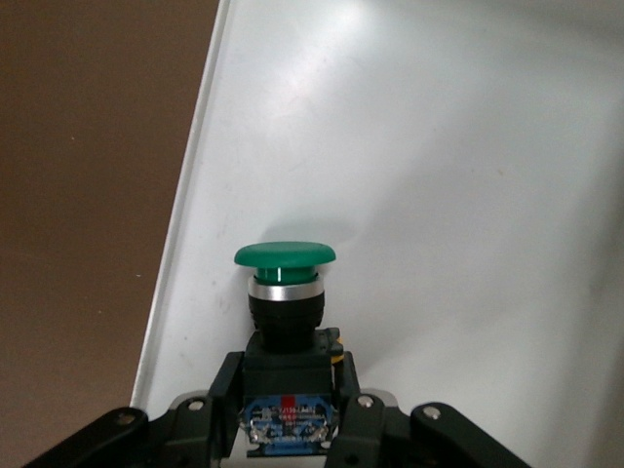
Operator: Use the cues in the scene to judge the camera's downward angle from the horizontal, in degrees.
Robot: 86
